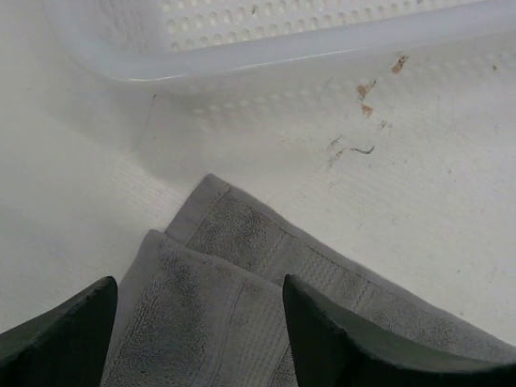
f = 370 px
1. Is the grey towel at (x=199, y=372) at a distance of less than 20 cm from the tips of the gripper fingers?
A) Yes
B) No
A) Yes
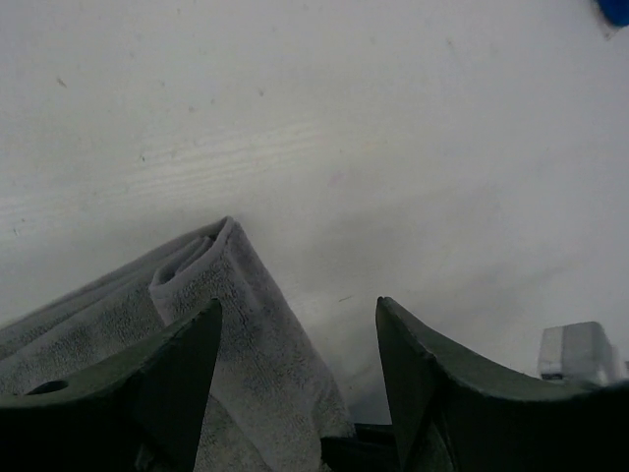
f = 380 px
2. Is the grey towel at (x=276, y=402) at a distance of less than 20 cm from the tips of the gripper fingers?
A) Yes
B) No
A) Yes
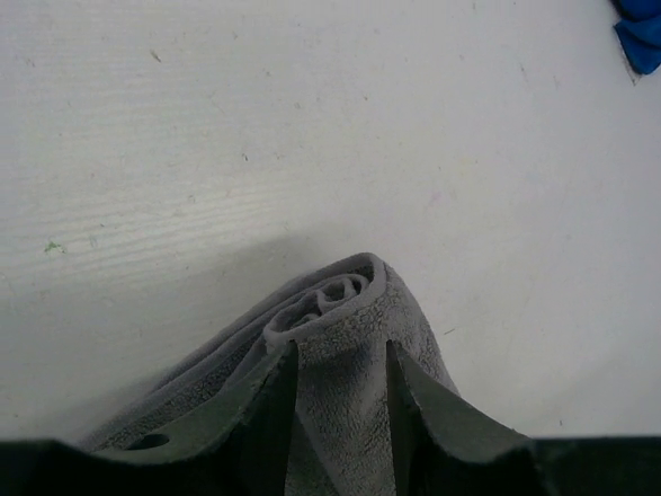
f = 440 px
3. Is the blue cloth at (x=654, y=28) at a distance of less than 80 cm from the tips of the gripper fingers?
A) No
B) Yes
B) Yes
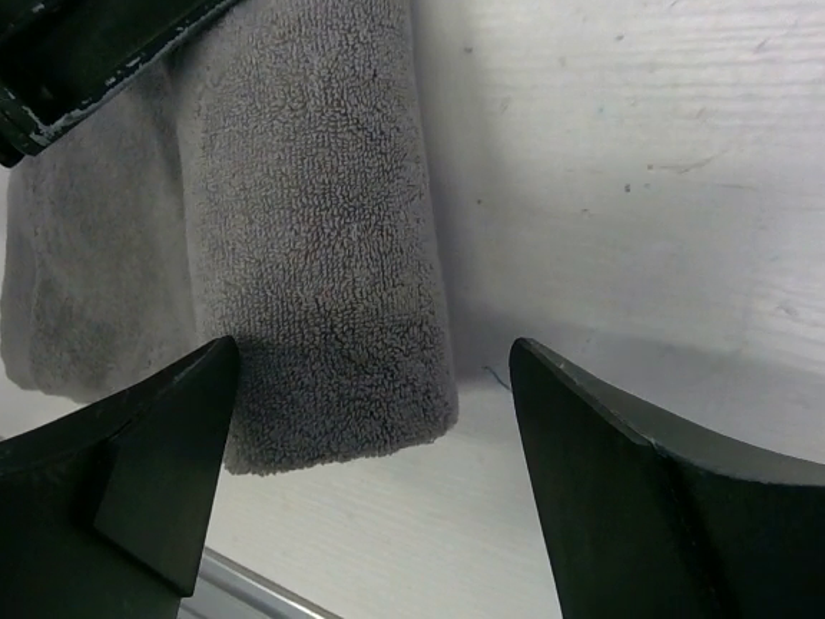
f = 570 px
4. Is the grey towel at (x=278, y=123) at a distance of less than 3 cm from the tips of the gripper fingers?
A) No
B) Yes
A) No
